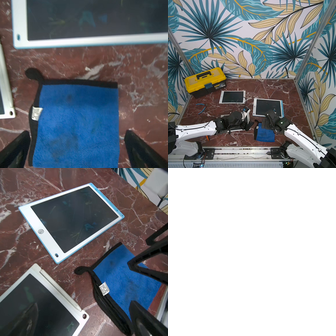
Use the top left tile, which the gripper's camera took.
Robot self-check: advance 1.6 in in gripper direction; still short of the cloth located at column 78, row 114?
yes
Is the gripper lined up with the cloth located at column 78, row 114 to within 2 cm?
no
